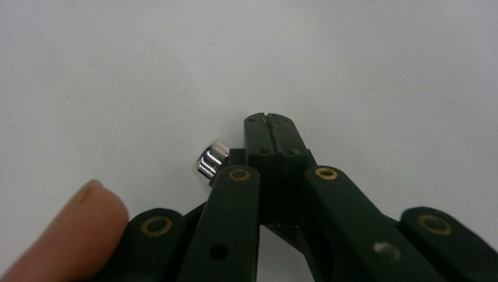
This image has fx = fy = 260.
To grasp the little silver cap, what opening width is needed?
0.010 m.
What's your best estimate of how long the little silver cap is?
0.018 m.
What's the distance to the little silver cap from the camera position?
0.125 m.
